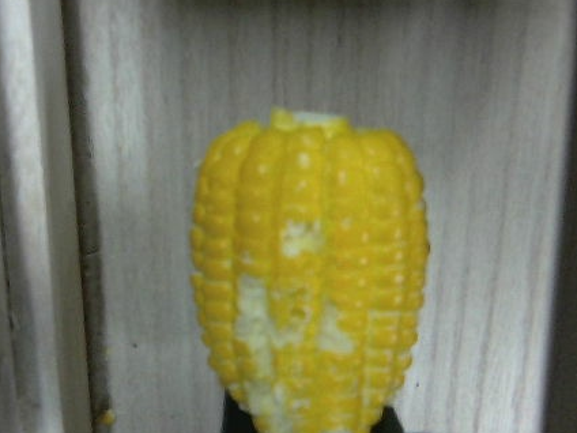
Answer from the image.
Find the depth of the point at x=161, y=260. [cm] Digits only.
16.0
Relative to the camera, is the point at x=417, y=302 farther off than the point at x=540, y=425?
no
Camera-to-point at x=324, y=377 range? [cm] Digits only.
11.9
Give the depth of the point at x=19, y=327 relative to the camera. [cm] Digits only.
11.5
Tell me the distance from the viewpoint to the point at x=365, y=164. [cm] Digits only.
11.5
